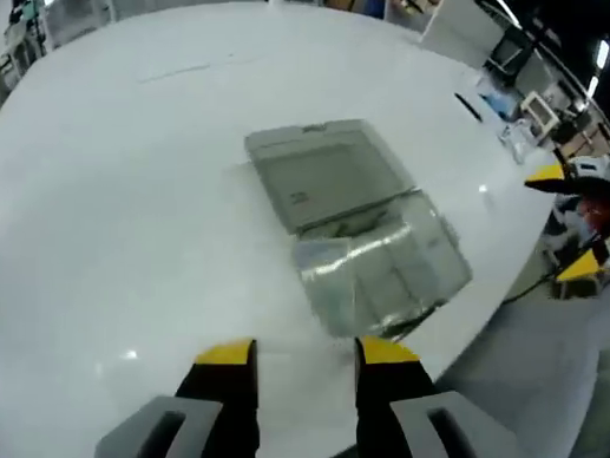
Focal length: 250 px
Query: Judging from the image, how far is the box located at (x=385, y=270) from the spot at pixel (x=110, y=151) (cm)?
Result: 36.6 cm
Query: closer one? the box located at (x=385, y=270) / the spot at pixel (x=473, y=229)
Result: the box located at (x=385, y=270)
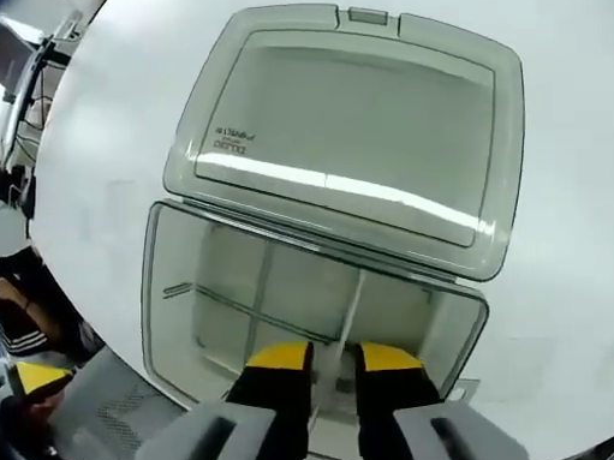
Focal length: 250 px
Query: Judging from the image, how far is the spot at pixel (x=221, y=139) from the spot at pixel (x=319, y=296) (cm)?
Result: 9.9 cm
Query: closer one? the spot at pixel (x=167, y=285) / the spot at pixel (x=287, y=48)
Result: the spot at pixel (x=287, y=48)
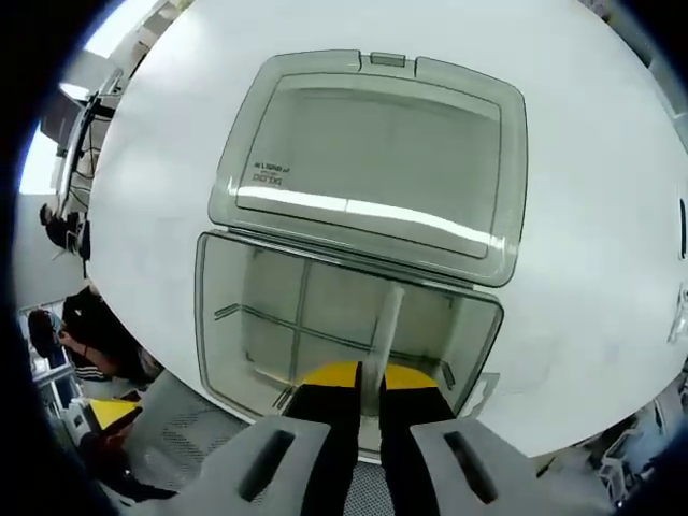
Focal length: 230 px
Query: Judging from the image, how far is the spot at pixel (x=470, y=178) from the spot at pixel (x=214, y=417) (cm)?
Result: 33.1 cm
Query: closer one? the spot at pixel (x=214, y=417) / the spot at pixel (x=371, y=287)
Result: the spot at pixel (x=371, y=287)
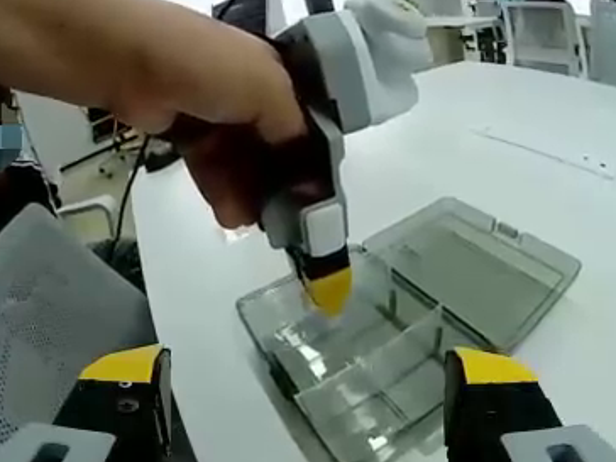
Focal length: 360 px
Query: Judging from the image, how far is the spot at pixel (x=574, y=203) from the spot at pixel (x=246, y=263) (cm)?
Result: 40.1 cm
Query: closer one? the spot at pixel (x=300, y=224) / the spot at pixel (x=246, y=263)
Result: the spot at pixel (x=300, y=224)
